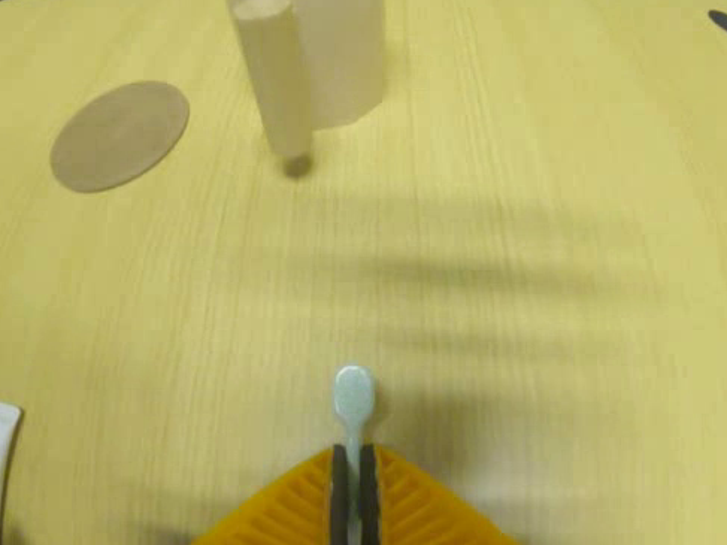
Tell me the distance between the camera and the point at (x=554, y=253). Measure in m.
0.205 m
If you stretched a string from the point at (x=67, y=21) straight to the point at (x=52, y=250), how long would it be in m?
0.315 m
From the viewpoint of this shot, is the point at (x=556, y=279) under 0.3 m away? (yes/no)
Yes
Which one is more in the foreground, the point at (x=111, y=42) or the point at (x=121, y=194)?
The point at (x=121, y=194)
Camera-to-point at (x=52, y=250) range in m?
0.216 m
